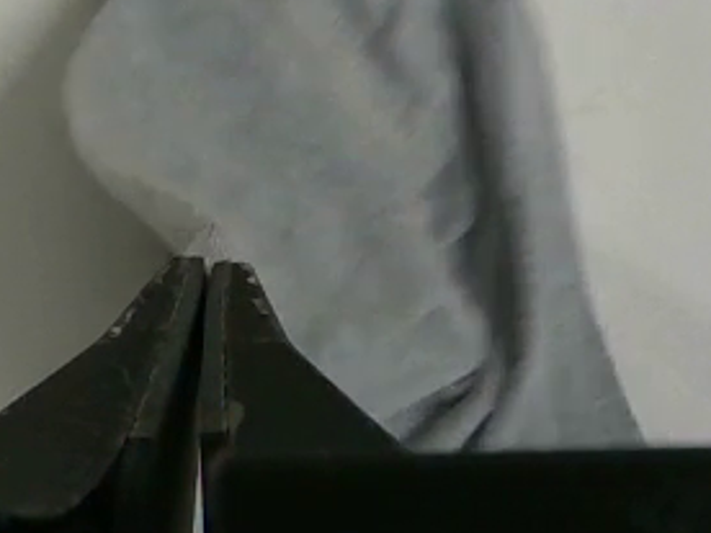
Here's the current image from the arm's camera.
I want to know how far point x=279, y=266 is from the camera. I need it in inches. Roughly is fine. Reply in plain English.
The camera is 14 in from point x=279, y=266.
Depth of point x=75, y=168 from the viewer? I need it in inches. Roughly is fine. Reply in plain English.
Approximately 12 in.
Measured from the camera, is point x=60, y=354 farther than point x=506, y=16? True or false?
false
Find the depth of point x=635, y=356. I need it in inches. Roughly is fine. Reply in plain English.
Point x=635, y=356 sits about 18 in away.
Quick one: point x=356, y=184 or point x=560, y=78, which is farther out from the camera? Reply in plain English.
I'd go with point x=560, y=78.
